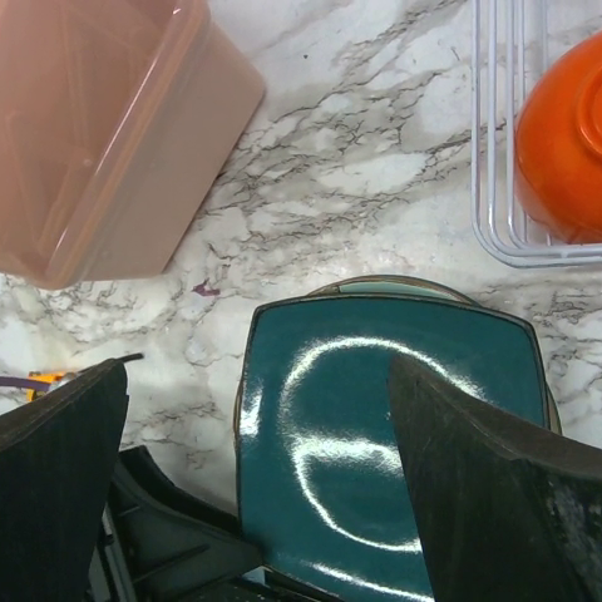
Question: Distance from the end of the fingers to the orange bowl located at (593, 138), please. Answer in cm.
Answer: 17.9 cm

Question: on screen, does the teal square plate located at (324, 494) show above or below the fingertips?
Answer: Below

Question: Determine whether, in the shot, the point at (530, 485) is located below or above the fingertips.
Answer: Below

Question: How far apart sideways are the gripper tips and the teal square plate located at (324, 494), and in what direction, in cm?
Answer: Right by 3.7 cm

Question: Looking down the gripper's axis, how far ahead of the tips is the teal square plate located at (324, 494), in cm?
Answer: 2.6 cm

